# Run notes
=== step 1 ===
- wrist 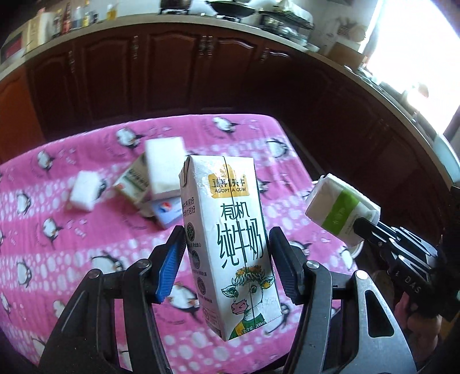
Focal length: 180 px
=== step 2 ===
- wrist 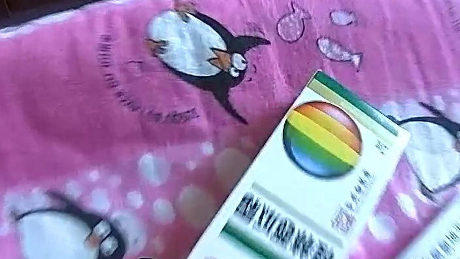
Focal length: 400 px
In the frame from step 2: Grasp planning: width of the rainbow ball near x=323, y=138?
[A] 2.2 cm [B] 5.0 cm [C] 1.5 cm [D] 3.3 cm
[D]
